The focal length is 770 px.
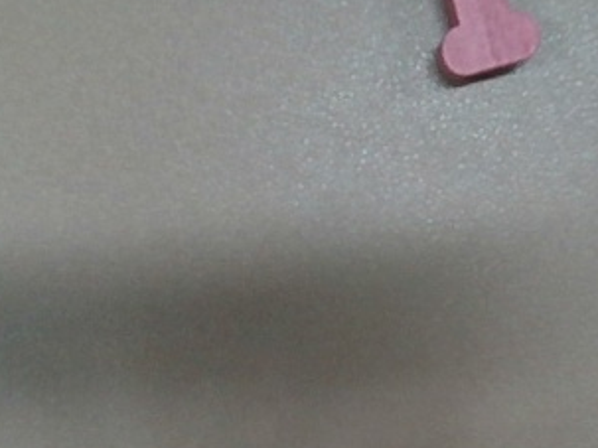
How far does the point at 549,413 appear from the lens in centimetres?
14.0

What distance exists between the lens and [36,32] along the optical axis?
0.478 ft

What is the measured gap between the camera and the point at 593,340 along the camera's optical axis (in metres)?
0.139

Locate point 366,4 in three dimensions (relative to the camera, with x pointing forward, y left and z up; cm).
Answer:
(14.2, -1.2, 3.9)

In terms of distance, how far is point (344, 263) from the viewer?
14.3cm

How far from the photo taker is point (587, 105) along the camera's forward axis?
139 millimetres

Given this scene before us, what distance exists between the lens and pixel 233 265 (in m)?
0.144

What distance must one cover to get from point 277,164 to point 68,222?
40 mm

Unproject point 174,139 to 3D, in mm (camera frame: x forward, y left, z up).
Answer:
(144, 23, 15)

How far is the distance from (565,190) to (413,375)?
4.5 cm

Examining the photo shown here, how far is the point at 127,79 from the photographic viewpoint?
0.145 metres

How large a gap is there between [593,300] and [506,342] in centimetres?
1.8

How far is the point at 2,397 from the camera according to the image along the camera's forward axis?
0.147m

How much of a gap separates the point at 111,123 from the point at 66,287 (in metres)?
0.032

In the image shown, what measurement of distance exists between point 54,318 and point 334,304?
53 mm

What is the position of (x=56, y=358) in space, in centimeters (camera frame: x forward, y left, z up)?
(14.6, 4.6, -2.6)

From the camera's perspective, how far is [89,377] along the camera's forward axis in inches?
5.74

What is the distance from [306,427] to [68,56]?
0.081 m
